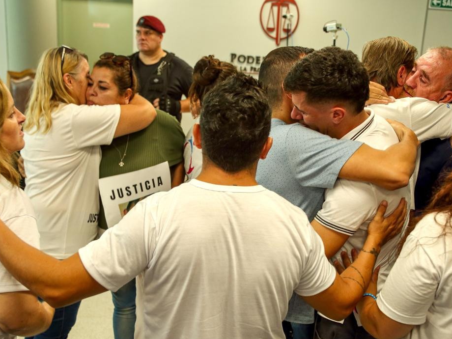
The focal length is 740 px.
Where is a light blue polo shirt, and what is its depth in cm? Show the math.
Pixel: (302, 179)
Edges: (297, 322), (304, 127)
Size in the image = √((304 - 297)² + (322 - 127)²) = 195 px
True size ≈ 56.3 cm
Distance from the camera = focal length · true size / size in the image = 740 · 56.3 / 195 = 213.7 cm
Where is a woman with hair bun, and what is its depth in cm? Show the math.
Pixel: (196, 95)
Edges: (186, 178), (213, 55)
Size in the image = √((213 - 186)² + (178 - 55)²) = 126 px
True size ≈ 44.9 cm
Distance from the camera = focal length · true size / size in the image = 740 · 44.9 / 126 = 263.7 cm
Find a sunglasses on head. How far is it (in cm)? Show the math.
Pixel: (119, 61)
Edges: (102, 53), (132, 71)
Size in the image = √((132 - 102)² + (71 - 53)²) = 35 px
True size ≈ 12.8 cm
Distance from the camera = focal length · true size / size in the image = 740 · 12.8 / 35 = 270.6 cm
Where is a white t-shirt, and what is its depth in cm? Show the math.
Pixel: (364, 198)
Edges: (359, 324), (371, 110)
Size in the image = √((371 - 359)² + (324 - 110)²) = 214 px
True size ≈ 60.9 cm
Distance from the camera = focal length · true size / size in the image = 740 · 60.9 / 214 = 210.6 cm
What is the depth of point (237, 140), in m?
1.81
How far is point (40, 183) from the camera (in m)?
2.64
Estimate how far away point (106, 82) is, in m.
2.70
